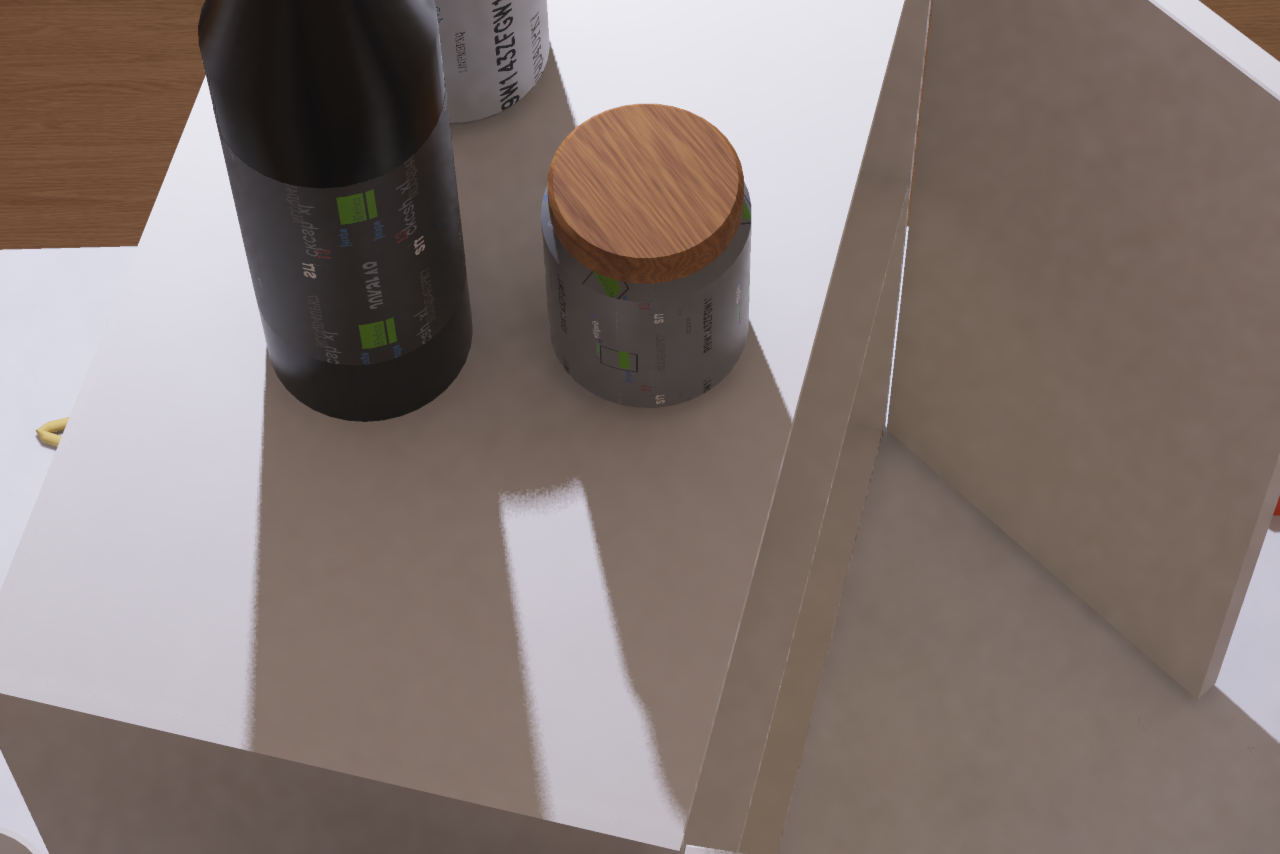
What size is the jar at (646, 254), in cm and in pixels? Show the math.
True size ~ 11.3 cm
Edge pixels: (646, 103), (646, 407)
Size in the image = 407 - 103 = 304 px
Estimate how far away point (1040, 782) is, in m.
1.57
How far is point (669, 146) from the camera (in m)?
1.07
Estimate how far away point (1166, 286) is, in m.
1.35
